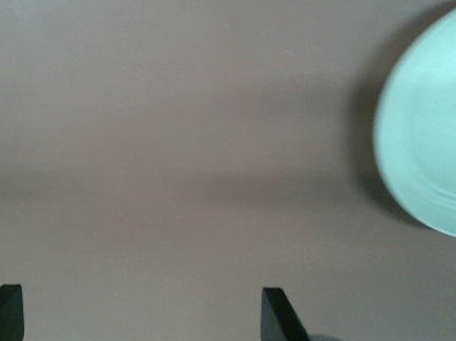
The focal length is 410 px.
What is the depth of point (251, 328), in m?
0.445
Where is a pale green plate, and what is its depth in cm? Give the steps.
Pixel: (438, 141)
Edge pixels: (439, 21), (439, 230)
Size in pixels = 230 - 21 = 209 px
Real size ~ 18.6 cm
Distance from the camera = focal length * real size / size in pixels = 410 * 18.6 / 209 = 36.5 cm
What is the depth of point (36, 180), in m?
0.422
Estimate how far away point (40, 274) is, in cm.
45.3
